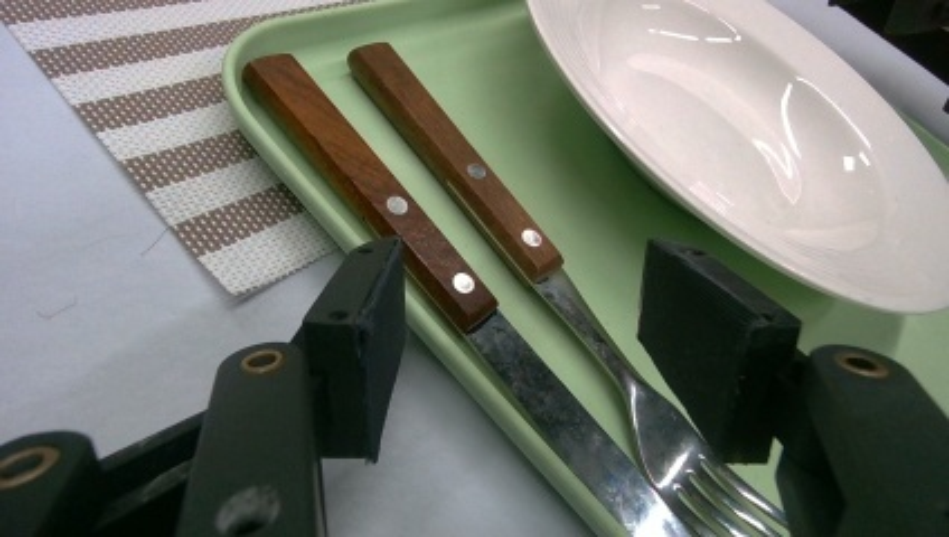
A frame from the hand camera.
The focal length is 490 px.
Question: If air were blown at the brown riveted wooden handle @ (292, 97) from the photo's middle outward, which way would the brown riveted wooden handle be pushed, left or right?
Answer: left

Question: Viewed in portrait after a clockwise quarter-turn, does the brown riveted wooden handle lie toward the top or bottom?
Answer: top

